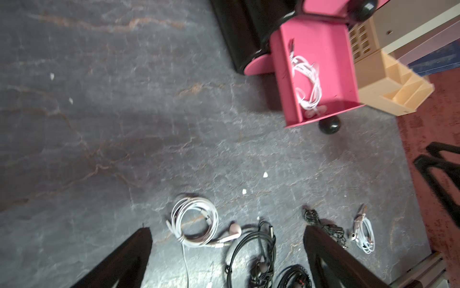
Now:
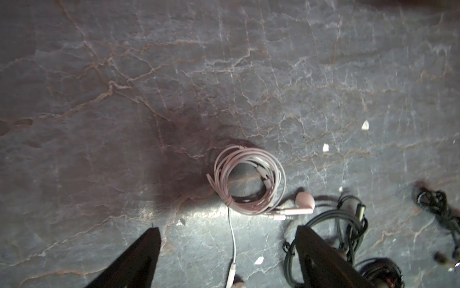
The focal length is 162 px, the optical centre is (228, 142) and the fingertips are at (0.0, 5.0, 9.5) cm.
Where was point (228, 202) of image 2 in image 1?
[181, 240]
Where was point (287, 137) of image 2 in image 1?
[219, 188]
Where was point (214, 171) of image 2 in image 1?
[171, 218]
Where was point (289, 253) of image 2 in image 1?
[228, 273]
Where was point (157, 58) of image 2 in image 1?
[131, 148]
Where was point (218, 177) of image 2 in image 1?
[174, 222]
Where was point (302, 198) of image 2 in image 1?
[233, 228]
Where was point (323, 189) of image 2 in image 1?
[246, 219]
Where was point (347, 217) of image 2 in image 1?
[264, 237]
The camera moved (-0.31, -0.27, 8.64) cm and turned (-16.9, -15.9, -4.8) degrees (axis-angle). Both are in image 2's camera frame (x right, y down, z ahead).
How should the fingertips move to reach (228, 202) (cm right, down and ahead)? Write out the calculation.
Same point in image 1: (181, 240)
Lens distortion: small, but non-square pixels can throw off triangulation
Depth ≈ 13.0 cm
Right of the camera ≈ 0.1 cm
Down from the camera ≈ 4.5 cm
Offset = (right, down, depth) - fingertips = (0.1, 4.5, 13.0) - (0.0, 5.0, 9.5) = (0.1, -0.5, 3.5) cm
Between the fingers? no
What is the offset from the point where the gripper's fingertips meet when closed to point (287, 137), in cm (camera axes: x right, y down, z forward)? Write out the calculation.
Same point in image 1: (219, 188)
Lens distortion: small
Corrected for the turn = (219, 188) rotated by (16.9, 15.9, 4.8) degrees = (263, 140)
Parallax in x = 263 - 287 = -24 px
Pixels from centre = 263 - 228 = 35 px
Depth = (focal length · move right - pixels from centre · move ahead) / parallax = (162 · (-0.31) - 35 · 8.64) / (-24) = (-50.22 - 302.4) / (-24) = -352.62 / (-24) = 14.7 cm
Right of the camera = (x - centre x) · depth / focal length = (287 - 228) · 14.7 / 162 = 5.4 cm
Down from the camera = (y - centre y) · depth / focal length = (137 - 142) · 14.7 / 162 = -0.5 cm
Offset = (right, down, depth) - fingertips = (5.4, -0.5, 14.7) - (0.0, 5.0, 9.5) = (5.4, -5.5, 5.2) cm
Between the fingers? no
